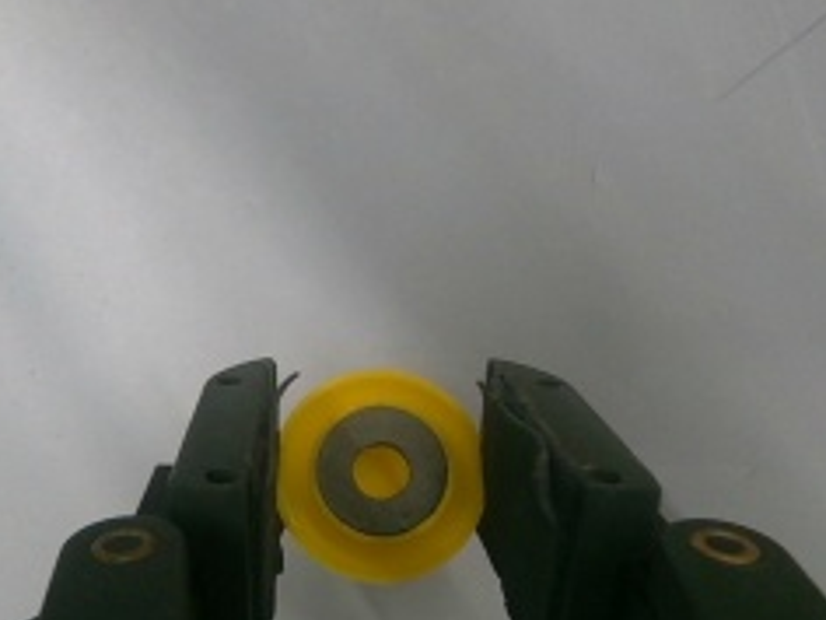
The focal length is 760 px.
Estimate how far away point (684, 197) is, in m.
0.140
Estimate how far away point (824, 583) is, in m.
0.125
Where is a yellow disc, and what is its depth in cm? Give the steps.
Pixel: (379, 558)
Opposite edges: (379, 373), (379, 583)
Size in the image = 583 - 373 = 210 px
Physical size ≈ 2.5 cm
Depth = focal length * physical size / size in the image = 760 * 2.5 / 210 = 9.0 cm
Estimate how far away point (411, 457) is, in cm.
9.1
